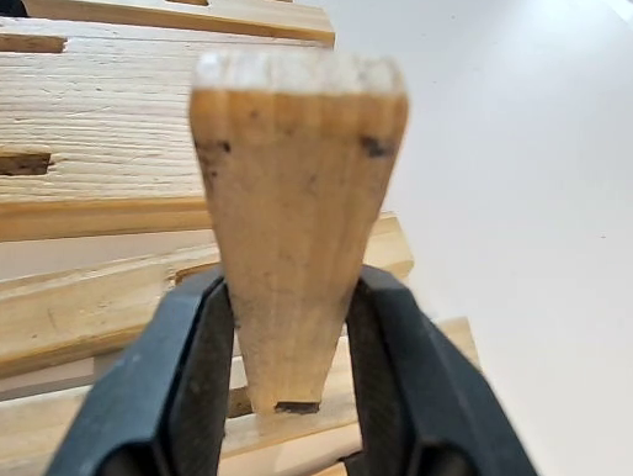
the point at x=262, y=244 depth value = 67 millimetres
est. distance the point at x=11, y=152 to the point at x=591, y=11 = 585 millimetres
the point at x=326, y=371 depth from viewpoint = 109 millimetres
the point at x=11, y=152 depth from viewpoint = 163 millimetres
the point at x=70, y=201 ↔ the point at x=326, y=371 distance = 130 millimetres
